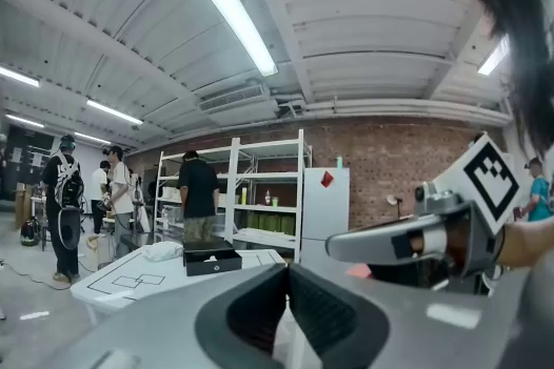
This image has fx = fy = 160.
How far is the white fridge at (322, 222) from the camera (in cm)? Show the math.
Actual span ≈ 51.6 cm
Edge pixels: (302, 222), (348, 222)
Span in pixels = 348 - 302 = 46 px
Distance = focal length × actual span / span in pixels = 160 × 51.6 / 46 = 179.5 cm
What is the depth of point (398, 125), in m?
2.119
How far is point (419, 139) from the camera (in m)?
1.989
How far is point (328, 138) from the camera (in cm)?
246.7
